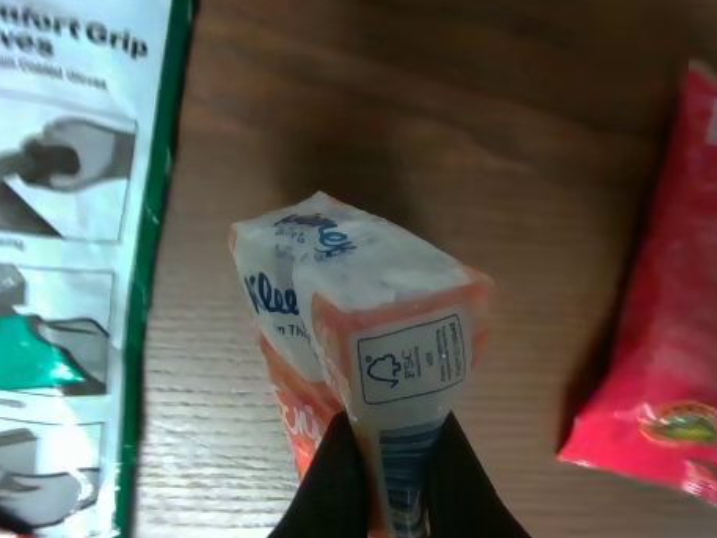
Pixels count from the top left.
The tissue pack at (355, 317) and the green glove pack at (27, 225) are 12.0cm apart.
The estimated distance from the surface at (422, 430) to the shiny wooden worktop at (545, 176) is 14.2cm.
The range from the camera to the shiny wooden worktop at (545, 176) is 19.1cm.
The estimated depth of the tissue pack at (355, 317) from the camera is 7.5cm.
Measured from the camera, the surface at (98, 524) is 16.5cm away.
The green glove pack at (27, 225) sits 14.8cm from the camera.
Of the surface at (146, 231) and the surface at (515, 394), the lower depth value goes to the surface at (146, 231).
